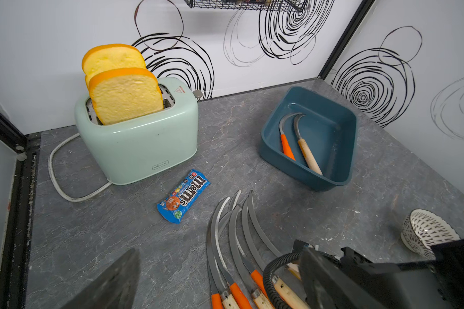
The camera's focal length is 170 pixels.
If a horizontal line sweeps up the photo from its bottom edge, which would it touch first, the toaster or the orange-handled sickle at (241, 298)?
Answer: the orange-handled sickle
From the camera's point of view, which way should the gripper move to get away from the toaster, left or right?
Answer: right
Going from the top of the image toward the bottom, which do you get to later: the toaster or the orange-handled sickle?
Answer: the orange-handled sickle
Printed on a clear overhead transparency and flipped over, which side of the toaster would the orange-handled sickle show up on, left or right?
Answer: left
